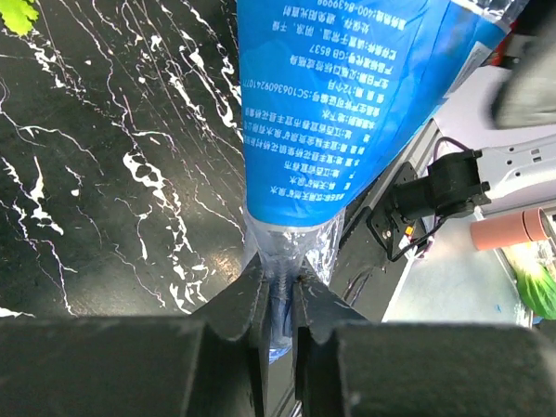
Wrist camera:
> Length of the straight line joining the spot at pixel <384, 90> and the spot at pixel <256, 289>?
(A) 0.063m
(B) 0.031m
(A)
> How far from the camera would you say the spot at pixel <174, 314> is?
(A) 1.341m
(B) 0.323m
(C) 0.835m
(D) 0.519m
(B)
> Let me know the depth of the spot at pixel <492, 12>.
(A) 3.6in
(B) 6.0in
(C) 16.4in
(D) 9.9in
(A)
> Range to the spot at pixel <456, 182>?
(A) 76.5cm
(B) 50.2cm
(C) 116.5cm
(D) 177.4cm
(B)
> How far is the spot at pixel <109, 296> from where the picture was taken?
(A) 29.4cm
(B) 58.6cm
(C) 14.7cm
(A)
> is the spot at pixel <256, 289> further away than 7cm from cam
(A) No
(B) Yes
(B)
